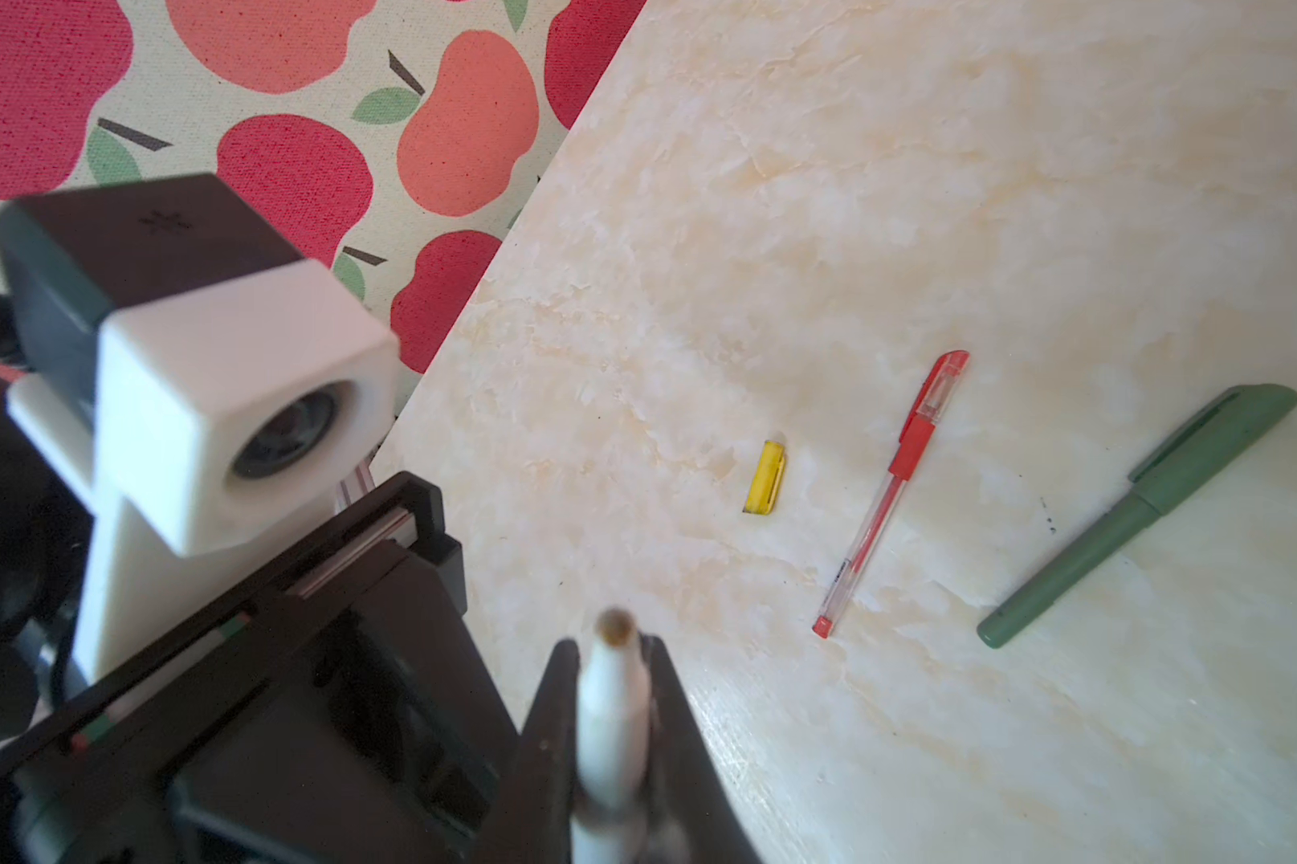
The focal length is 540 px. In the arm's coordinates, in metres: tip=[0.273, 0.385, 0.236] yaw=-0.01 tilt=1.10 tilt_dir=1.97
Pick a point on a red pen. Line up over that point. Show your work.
Red pen: at (948, 367)
Where the gripper would land: (902, 680)
Error right in the picture ~ 0.055 m
Error up in the picture ~ 0.132 m
Picture right, in the arm's axes = (cos(yaw), sin(yaw)) = (cos(-0.01), sin(-0.01)) = (1.000, -0.010)
Picture up, in the arm's axes = (-sin(yaw), cos(yaw)) = (0.010, 1.000)
Move = error right * picture right + error up * picture up = 0.055 * (1.000, -0.010) + 0.132 * (0.010, 1.000) = (0.056, 0.131) m
Goal = tip + move = (0.273, 0.385) + (0.056, 0.131) = (0.329, 0.516) m
Distance to move = sqrt(0.056**2 + 0.131**2) = 0.142 m
Already lined up (within 0.02 m)? 0.142 >= 0.02, so no
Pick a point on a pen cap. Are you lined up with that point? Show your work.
Pen cap: at (1179, 454)
Where the gripper would land: (902, 680)
Error right in the picture ~ 0.119 m
Error up in the picture ~ 0.073 m
Picture right, in the arm's axes = (cos(yaw), sin(yaw)) = (cos(-0.01), sin(-0.01)) = (1.000, -0.010)
Picture up, in the arm's axes = (-sin(yaw), cos(yaw)) = (0.010, 1.000)
Move = error right * picture right + error up * picture up = 0.119 * (1.000, -0.010) + 0.073 * (0.010, 1.000) = (0.120, 0.072) m
Goal = tip + move = (0.273, 0.385) + (0.120, 0.072) = (0.393, 0.457) m
Distance to move = sqrt(0.120**2 + 0.072**2) = 0.140 m
Lined up (within 0.02 m)? 0.140 >= 0.02, so no
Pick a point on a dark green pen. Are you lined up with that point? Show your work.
Dark green pen: at (1227, 444)
Where the gripper would land: (902, 680)
Error right in the picture ~ 0.132 m
Error up in the picture ~ 0.074 m
Picture right, in the arm's axes = (cos(yaw), sin(yaw)) = (cos(-0.01), sin(-0.01)) = (1.000, -0.010)
Picture up, in the arm's axes = (-sin(yaw), cos(yaw)) = (0.010, 1.000)
Move = error right * picture right + error up * picture up = 0.132 * (1.000, -0.010) + 0.074 * (0.010, 1.000) = (0.133, 0.073) m
Goal = tip + move = (0.273, 0.385) + (0.133, 0.073) = (0.406, 0.458) m
Distance to move = sqrt(0.133**2 + 0.073**2) = 0.152 m
Lined up (within 0.02 m)? 0.152 >= 0.02, so no
